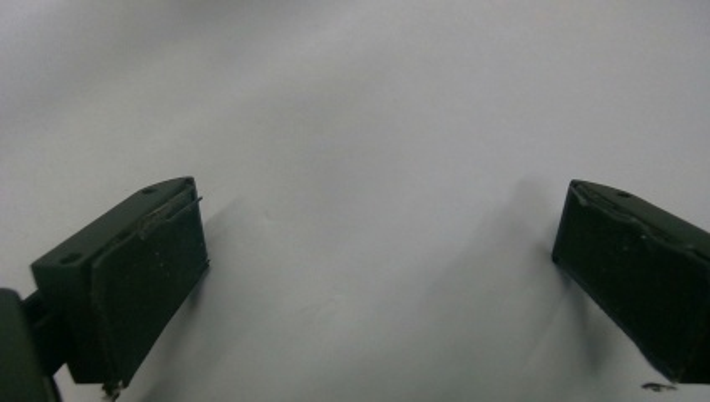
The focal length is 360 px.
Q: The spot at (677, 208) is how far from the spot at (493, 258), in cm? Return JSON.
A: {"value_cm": 5.8}
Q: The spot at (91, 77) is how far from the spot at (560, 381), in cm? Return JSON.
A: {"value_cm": 16.5}
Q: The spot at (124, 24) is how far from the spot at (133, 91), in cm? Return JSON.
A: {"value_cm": 3.2}
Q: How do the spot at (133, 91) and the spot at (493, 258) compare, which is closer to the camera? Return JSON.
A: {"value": "spot at (493, 258)"}
